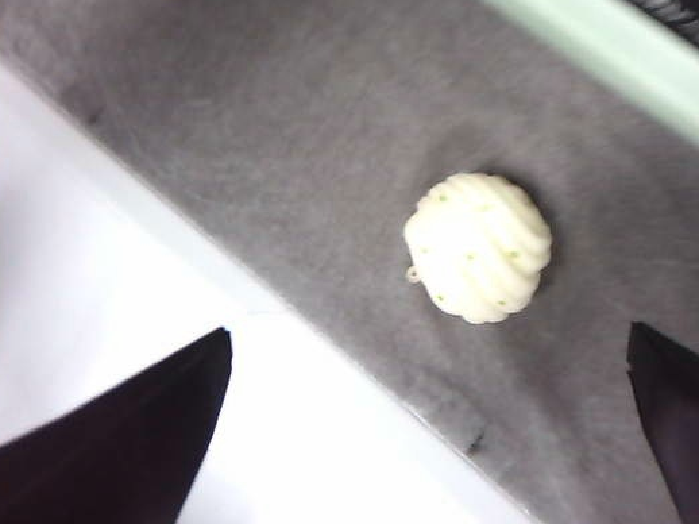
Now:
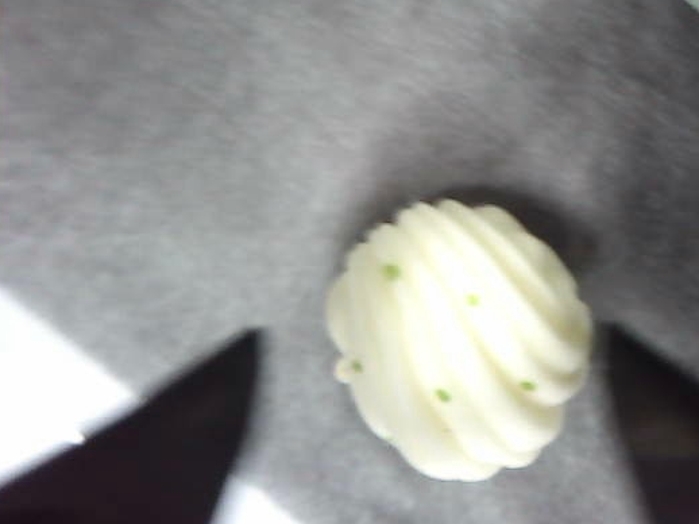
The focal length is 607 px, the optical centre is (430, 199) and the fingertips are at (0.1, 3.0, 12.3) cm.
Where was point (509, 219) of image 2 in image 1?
[505, 180]
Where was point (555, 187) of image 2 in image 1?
[531, 171]
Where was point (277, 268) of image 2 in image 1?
[373, 221]
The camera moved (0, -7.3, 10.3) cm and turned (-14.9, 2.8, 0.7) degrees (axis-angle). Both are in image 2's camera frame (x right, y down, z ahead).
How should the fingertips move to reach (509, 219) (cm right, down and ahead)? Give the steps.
Same point in image 1: (505, 180)
Lens distortion: small
Without the rotation = (505, 180) rotated by (14.9, -2.8, -0.7) degrees = (476, 17)
Shift in y = 17 − 219 = -202 px
Pixels from centre = 17 − 199 = -182 px
Depth = (focal length × move down − pixels from centre × move ahead) / shift = (607 × (-7.3) − (-182) × 10.3) / (-202) = (-4431.1 − (-1874.6)) / (-202) = -2556.5 / (-202) = 12.7 cm
Right of the camera = (x − centre x) × depth / focal length = (509 − 430) × 12.7 / 607 = 1.7 cm
Down from the camera = (y − centre y) × depth / focal length = (219 − 199) × 12.7 / 607 = 0.4 cm
From the fingertips = (right, down, depth) − fingertips = (1.7, 0.4, 12.7) − (0.1, 3.0, 12.3) = (1.6, -2.6, 0.4) cm
Between the fingers? no
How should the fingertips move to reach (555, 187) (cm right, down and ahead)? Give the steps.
Same point in image 1: (531, 171)
Lens distortion: small
Without the rotation = (531, 171) rotated by (14.9, -2.8, -0.7) degrees = (503, 7)
Shift in y = 7 − 187 = -180 px
Pixels from centre = 7 − 199 = -192 px
Depth = (focal length × move down − pixels from centre × move ahead) / shift = (607 × (-7.3) − (-192) × 10.3) / (-180) = (-4431.1 − (-1977.6)) / (-180) = -2453.5 / (-180) = 13.6 cm
Right of the camera = (x − centre x) × depth / focal length = (555 − 430) × 13.6 / 607 = 2.8 cm
Down from the camera = (y − centre y) × depth / focal length = (187 − 199) × 13.6 / 607 = -0.3 cm
From the fingertips = (right, down, depth) − fingertips = (2.8, -0.3, 13.6) − (0.1, 3.0, 12.3) = (2.7, -3.3, 1.3) cm
Between the fingers? no
